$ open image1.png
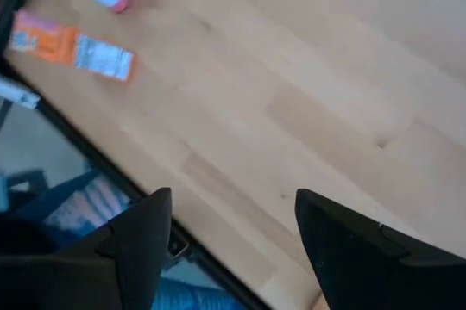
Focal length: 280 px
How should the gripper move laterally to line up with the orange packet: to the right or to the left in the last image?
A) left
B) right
A
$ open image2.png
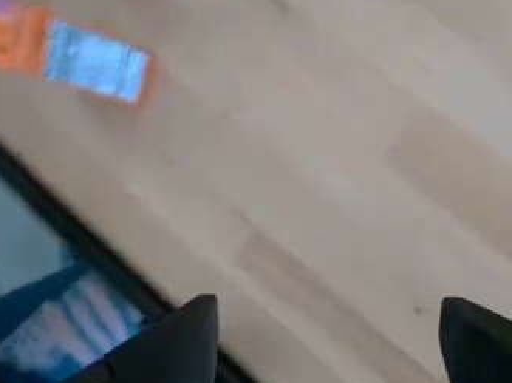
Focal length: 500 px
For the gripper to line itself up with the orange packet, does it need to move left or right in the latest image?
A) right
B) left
B
